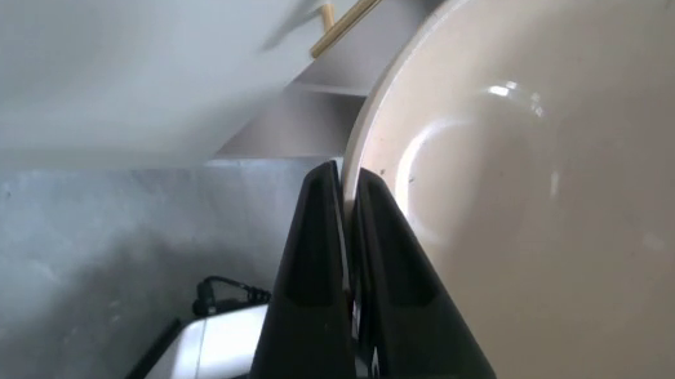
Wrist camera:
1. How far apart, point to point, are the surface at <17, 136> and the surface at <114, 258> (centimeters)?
32.4 cm
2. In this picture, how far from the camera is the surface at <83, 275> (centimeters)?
66.4 cm
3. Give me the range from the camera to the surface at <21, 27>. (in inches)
10.2 in
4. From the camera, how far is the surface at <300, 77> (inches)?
18.4 in
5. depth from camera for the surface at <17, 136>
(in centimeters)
42.8 cm
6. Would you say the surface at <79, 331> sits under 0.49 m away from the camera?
No
